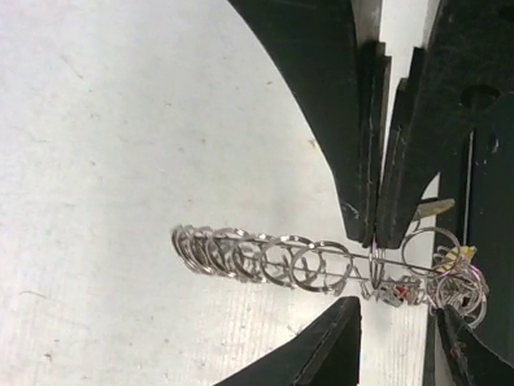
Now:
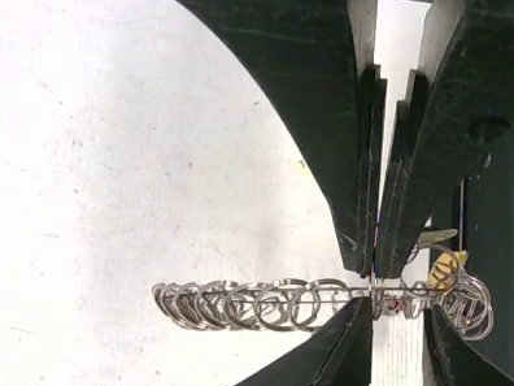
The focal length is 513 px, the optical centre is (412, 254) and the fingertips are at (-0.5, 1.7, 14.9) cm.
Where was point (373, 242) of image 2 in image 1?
[374, 211]
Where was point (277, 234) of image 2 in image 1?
[286, 211]
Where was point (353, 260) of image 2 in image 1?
[356, 229]
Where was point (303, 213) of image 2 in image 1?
[311, 192]
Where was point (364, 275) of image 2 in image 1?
[365, 245]
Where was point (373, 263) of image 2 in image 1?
[374, 232]
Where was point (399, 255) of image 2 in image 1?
[398, 225]
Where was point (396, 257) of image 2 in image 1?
[396, 227]
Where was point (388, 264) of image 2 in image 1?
[389, 233]
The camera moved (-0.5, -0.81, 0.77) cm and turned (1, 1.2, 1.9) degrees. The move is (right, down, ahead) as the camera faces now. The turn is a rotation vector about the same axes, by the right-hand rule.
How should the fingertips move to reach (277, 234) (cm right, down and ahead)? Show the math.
Match in image 1: (286, 211)
Lens distortion: small
With the camera's turn undone = (286, 211) rotated by (-1, -1.2, -1.9) degrees = (273, 224)
Disparity in y = 224 − 234 = -10 px
Pixels from centre = 224 − 254 = -30 px
Depth = (focal length × move down − pixels from centre × move ahead) / disparity = (513 × (-0.81) − (-30) × 0.77) / (-10) = (-415.53 − (-23.1)) / (-10) = -392.43 / (-10) = 39.2 cm
Right of the camera = (x − centre x) × depth / focal length = (277 − 412) × 39.2 / 513 = -10.3 cm
Down from the camera = (y − centre y) × depth / focal length = (234 − 254) × 39.2 / 513 = -1.5 cm
From the fingertips = (right, down, depth) − fingertips = (-10.3, -1.5, 39.2) − (-0.5, 1.7, 14.9) = (-9.8, -3.2, 24.3) cm
Between the fingers? no
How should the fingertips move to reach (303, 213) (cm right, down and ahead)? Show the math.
Match in image 1: (311, 192)
Lens distortion: small
With the camera's turn undone = (311, 192) rotated by (-1, -1.2, -1.9) degrees = (298, 204)
Disparity in y = 204 − 213 = -9 px, too small to triangulate
Depth by eye ≈ 40.1 cm
Right of the camera = (x − centre x) × depth / focal length = (303 − 412) × 40.1 / 513 = -8.5 cm
Down from the camera = (y − centre y) × depth / focal length = (213 − 254) × 40.1 / 513 = -3.2 cm
From the fingertips = (right, down, depth) − fingertips = (-8.5, -3.2, 40.1) − (-0.5, 1.7, 14.9) = (-8.0, -4.9, 25.2) cm
Between the fingers? no
